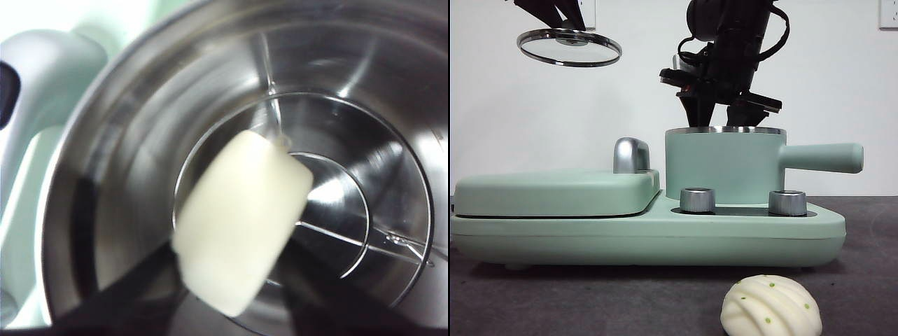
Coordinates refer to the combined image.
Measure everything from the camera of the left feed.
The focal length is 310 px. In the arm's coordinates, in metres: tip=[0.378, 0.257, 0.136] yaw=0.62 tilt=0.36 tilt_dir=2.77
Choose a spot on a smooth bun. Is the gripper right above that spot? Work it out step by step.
Smooth bun: pixel (241, 220)
Where the gripper would land: (232, 242)
Error right in the image ≈ 0.007 m
Error up in the image ≈ 0.015 m
Image right, in the arm's axes = (cos(yaw), sin(yaw)) = (cos(0.62), sin(0.62)) = (0.814, 0.581)
Image up, in the arm's axes = (-sin(yaw), cos(yaw)) = (-0.581, 0.814)
Move = error right × image right + error up × image up = 0.007 × (0.814, 0.581) + 0.015 × (-0.581, 0.814) = (-0.003, 0.016) m
Target = tip + move = (0.378, 0.257) + (-0.003, 0.016) = (0.375, 0.273) m
Distance to move = √((-0.003)² + 0.016²) = 0.016 m
Lined up (within 0.02 m)? 0.016 < 0.02, so yes
